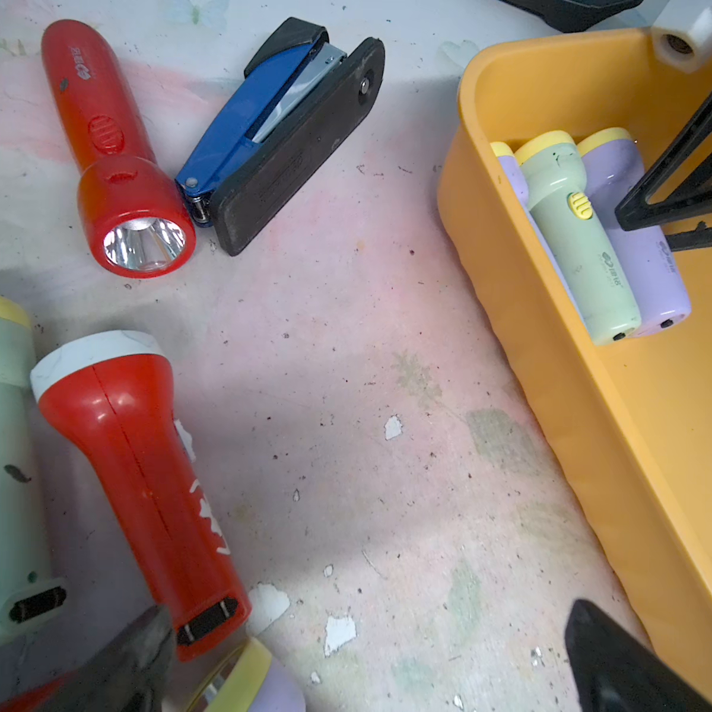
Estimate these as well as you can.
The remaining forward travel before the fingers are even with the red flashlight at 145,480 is 6cm.
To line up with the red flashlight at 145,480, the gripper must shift left.
